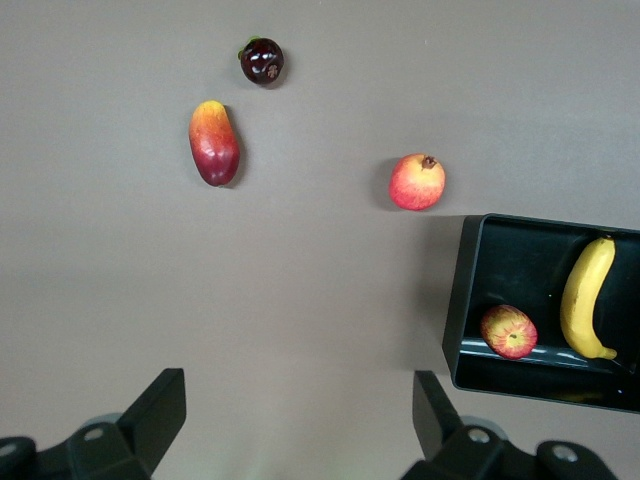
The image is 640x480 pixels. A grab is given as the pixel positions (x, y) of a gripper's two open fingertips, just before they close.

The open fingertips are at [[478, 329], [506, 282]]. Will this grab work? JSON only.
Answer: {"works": false, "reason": "slips"}

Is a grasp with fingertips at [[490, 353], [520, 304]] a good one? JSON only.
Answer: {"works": true}

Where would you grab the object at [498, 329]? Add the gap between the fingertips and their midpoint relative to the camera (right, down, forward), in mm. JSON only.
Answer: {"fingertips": [[483, 350], [527, 308]], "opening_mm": 89, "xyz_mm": [271, 127, 574]}

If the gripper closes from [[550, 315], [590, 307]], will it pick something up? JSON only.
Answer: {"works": true}

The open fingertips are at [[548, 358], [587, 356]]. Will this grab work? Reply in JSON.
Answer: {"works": false, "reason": "finger_hits_object"}

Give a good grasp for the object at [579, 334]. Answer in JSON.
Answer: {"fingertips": [[543, 303], [602, 291]]}

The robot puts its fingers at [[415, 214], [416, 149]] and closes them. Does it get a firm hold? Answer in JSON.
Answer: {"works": true}

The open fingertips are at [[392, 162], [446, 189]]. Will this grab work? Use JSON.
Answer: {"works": true}

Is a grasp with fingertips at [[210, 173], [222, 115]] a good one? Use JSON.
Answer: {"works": false, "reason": "too_narrow"}

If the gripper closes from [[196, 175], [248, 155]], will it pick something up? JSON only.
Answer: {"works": true}

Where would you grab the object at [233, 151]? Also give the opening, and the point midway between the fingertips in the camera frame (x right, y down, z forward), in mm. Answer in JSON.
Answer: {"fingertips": [[189, 153], [243, 135]], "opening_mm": 86, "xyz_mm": [-157, -146, 569]}

